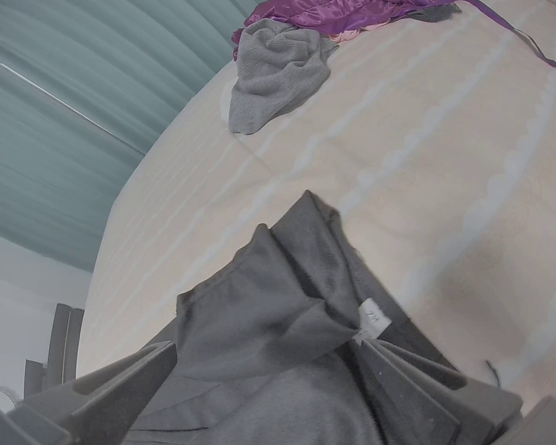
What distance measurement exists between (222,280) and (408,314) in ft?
0.500

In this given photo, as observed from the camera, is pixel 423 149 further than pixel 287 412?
Yes

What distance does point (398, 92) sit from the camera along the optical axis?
17.7cm

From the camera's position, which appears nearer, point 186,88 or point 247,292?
point 247,292

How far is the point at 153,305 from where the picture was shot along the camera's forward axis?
0.250 meters

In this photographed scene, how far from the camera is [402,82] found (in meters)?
0.181

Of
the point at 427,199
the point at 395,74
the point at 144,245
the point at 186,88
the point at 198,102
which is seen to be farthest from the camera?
the point at 186,88

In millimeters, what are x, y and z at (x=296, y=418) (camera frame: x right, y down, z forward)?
(14, 117, 90)

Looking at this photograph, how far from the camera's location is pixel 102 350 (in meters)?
0.335

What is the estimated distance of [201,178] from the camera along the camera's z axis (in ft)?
1.103

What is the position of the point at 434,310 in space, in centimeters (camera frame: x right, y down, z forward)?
(8.9, 4.6, 9.2)

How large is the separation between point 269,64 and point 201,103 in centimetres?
59.4

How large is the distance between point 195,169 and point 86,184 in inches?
65.60

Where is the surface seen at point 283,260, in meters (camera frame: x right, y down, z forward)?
(0.004, 0.029, 0.153)

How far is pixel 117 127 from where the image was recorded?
3.678ft

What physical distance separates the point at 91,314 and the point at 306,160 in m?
0.878

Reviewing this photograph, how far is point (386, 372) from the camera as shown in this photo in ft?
0.205

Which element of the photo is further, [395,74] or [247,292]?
[395,74]

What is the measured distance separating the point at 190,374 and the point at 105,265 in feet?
2.341

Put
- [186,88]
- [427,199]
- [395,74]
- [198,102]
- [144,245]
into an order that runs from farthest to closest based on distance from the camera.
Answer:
[186,88] > [198,102] > [144,245] > [395,74] > [427,199]

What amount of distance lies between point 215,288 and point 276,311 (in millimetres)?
73

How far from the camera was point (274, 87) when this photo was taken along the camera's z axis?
25.1 centimetres

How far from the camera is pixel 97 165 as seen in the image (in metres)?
1.210
